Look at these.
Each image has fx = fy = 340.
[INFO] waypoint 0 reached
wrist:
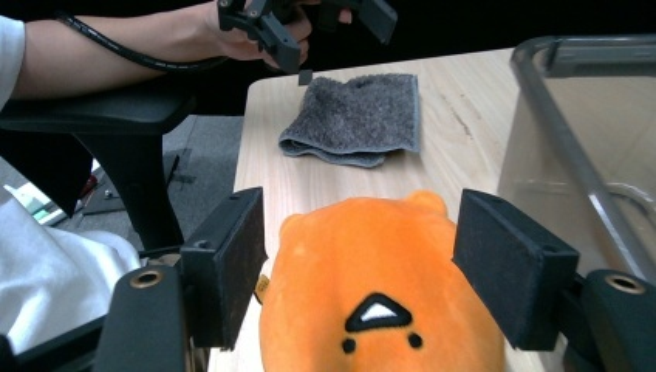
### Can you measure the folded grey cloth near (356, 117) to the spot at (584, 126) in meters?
0.207 metres.

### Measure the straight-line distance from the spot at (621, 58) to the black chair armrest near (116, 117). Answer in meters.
0.460 metres.

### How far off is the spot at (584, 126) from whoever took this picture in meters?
0.277 metres.

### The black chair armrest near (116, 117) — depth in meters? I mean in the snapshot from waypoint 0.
0.363 metres.

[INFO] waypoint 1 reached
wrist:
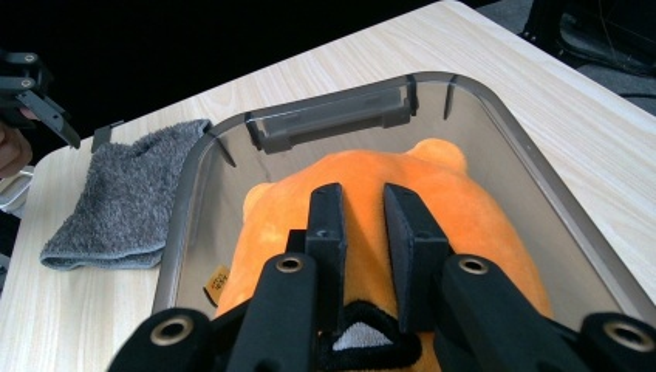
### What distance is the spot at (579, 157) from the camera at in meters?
0.286 metres.

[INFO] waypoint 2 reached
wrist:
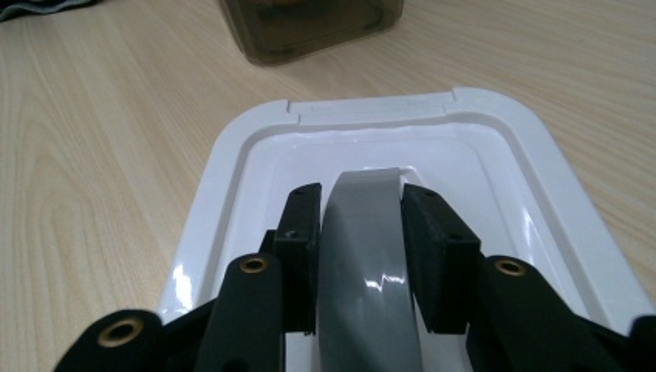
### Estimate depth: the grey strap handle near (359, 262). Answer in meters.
0.085 metres.

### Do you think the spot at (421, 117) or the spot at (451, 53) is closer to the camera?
The spot at (421, 117).

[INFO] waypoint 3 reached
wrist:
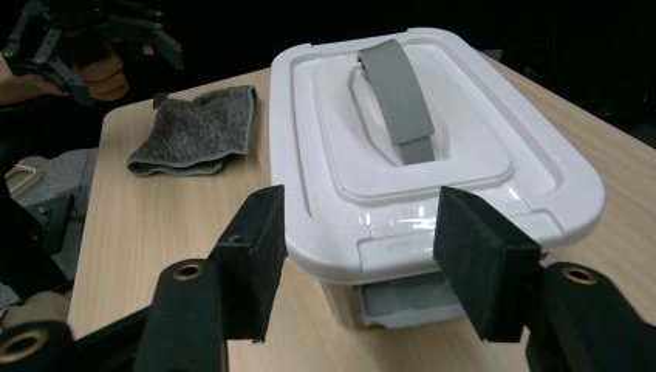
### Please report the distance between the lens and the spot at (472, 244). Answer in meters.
0.081 metres.

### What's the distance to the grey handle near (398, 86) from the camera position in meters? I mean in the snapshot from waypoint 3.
0.191 metres.

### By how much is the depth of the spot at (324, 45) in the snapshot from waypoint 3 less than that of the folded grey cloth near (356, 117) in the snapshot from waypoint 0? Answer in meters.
0.067 metres.

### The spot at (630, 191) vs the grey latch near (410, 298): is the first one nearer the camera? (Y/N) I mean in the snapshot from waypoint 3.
N.

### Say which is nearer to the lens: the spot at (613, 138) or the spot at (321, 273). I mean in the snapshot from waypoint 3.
The spot at (321, 273).

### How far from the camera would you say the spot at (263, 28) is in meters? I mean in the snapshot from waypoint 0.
0.240 metres.

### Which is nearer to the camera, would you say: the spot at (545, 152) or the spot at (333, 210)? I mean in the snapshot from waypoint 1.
The spot at (333, 210).

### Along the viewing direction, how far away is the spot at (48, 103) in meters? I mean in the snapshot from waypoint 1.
0.223 metres.

